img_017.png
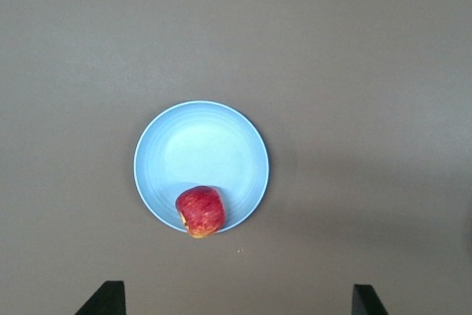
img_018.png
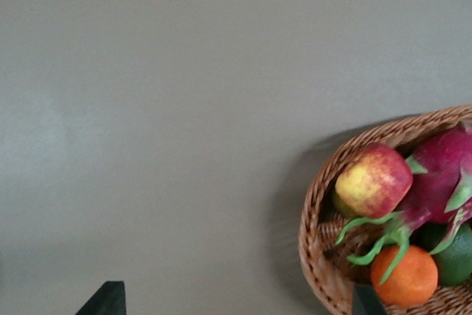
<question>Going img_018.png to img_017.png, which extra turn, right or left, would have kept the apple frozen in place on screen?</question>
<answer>left</answer>
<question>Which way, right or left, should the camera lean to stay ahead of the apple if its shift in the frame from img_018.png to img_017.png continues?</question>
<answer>left</answer>
